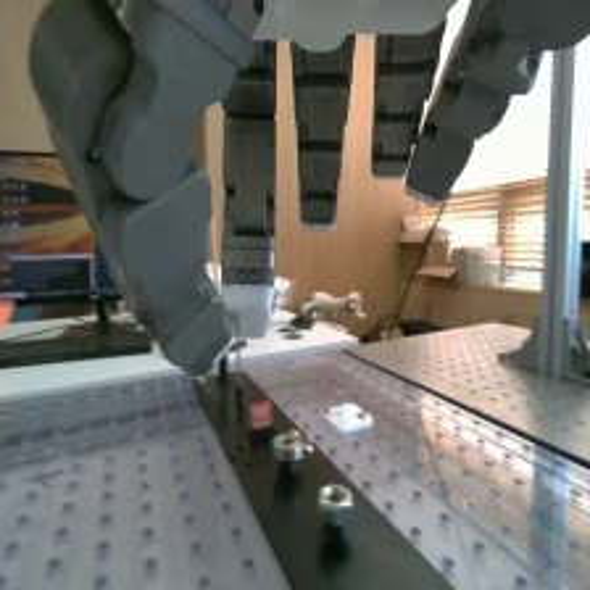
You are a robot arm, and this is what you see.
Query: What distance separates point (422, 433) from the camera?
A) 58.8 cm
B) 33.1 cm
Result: B) 33.1 cm
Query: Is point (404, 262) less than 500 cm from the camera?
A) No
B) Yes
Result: B) Yes
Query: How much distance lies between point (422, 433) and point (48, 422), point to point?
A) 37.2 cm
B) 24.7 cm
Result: A) 37.2 cm
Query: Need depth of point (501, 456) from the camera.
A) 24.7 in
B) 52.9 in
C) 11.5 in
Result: C) 11.5 in
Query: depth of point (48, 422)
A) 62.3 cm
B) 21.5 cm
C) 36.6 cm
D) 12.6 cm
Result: C) 36.6 cm
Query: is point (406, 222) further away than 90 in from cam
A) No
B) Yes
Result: B) Yes
